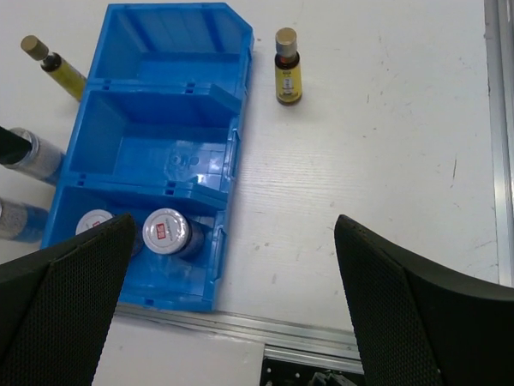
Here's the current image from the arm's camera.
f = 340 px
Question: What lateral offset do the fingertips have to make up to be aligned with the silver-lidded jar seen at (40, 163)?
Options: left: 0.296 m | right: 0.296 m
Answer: left: 0.296 m

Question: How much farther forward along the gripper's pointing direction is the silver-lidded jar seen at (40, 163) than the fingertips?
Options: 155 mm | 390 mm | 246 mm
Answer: 246 mm

